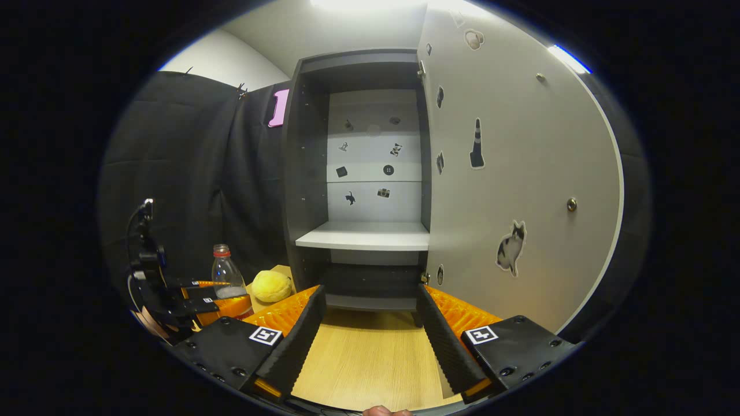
**Question:** Quick one: the surface at 269,185 or the surface at 336,301, which is farther out from the camera?
**Answer:** surface at 269,185

**Question:** Measure the surface at 381,341 to the surface at 269,185, straight line. Use inches.
**Answer:** 31.8

**Question:** the depth at the surface at 245,247? Use inches.
**Answer:** 27.7

**Question:** Which object, the surface at 436,346 or the surface at 403,267, has more distance to the camera?
**Answer:** surface at 403,267

**Question:** Estimate the camera's range to the surface at 381,341. Use inches.
**Answer:** 15.8

